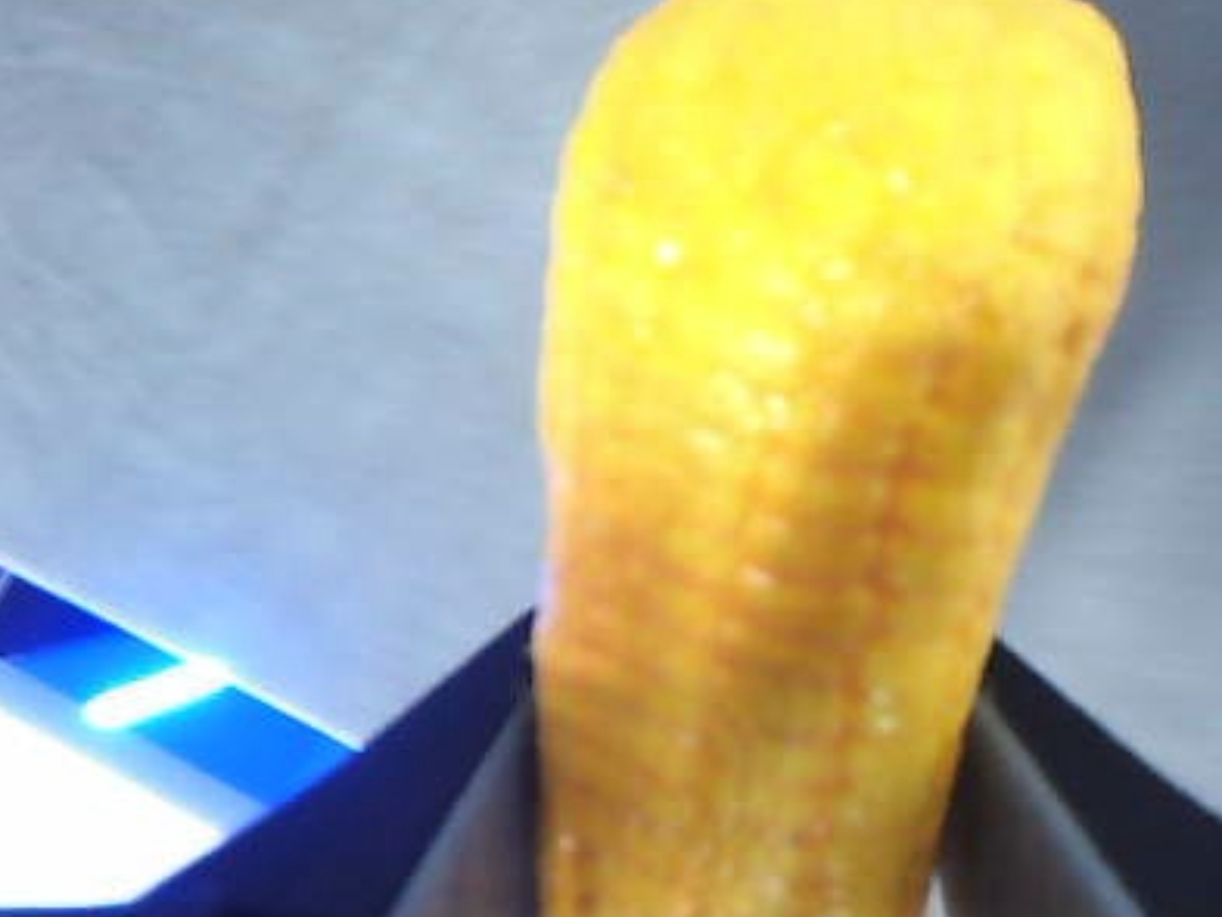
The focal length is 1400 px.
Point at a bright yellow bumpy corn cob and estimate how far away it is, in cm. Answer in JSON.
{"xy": [847, 209], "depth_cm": 8.7}
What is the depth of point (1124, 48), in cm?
29.7
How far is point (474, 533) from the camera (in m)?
0.293
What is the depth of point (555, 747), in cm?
10.6
